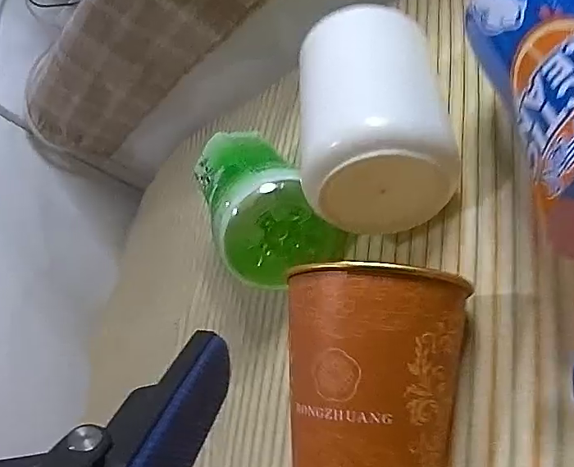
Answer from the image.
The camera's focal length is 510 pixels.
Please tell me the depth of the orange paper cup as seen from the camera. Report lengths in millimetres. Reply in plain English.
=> Maybe 156 millimeters.
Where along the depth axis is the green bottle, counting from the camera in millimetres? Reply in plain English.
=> That's 255 millimeters.
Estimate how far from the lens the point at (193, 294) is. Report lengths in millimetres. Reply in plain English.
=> Estimated at 403 millimeters.
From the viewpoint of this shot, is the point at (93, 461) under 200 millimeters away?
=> Yes.
